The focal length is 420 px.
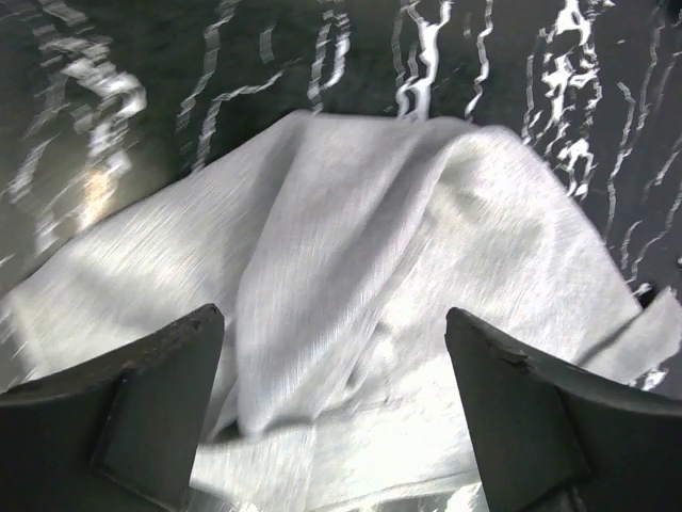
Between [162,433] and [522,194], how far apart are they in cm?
25.0

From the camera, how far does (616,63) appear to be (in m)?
0.28

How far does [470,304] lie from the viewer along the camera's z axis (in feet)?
0.95

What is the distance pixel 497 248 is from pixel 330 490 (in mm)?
210

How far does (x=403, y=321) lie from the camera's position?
0.914 ft

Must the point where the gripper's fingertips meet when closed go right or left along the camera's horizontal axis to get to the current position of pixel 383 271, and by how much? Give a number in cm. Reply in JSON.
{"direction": "right", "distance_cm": 2.2}

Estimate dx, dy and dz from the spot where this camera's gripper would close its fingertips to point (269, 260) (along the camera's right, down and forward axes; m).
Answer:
(-0.036, -0.019, 0.067)

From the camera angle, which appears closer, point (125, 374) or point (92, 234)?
point (125, 374)

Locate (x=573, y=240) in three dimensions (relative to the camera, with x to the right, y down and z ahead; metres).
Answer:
(0.166, -0.014, 0.295)

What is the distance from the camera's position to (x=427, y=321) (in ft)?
0.94

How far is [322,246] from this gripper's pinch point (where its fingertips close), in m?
0.07

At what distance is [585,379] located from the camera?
0.279ft

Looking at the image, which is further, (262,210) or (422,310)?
(422,310)

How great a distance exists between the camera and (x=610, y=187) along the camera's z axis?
0.31 m

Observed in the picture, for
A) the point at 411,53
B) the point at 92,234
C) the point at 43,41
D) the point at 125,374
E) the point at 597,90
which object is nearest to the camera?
the point at 125,374

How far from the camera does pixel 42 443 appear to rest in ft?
0.19

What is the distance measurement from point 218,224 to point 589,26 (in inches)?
10.27

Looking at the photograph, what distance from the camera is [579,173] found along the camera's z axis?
0.29 meters

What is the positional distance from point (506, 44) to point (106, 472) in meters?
0.28

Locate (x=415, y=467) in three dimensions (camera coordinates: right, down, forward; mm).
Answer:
(57, 162, 322)

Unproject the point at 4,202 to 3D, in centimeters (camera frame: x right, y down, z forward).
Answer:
(-15.4, -2.6, 18.8)

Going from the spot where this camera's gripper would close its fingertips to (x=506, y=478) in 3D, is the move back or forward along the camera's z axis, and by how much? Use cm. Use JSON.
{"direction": "back", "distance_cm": 5.0}

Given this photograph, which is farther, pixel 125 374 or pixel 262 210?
pixel 262 210

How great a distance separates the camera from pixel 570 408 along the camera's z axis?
7.3 cm

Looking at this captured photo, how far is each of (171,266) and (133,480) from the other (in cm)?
15.0

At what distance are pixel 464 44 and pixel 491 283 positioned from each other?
0.15 m

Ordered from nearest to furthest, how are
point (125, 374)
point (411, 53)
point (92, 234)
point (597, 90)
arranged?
1. point (125, 374)
2. point (92, 234)
3. point (411, 53)
4. point (597, 90)
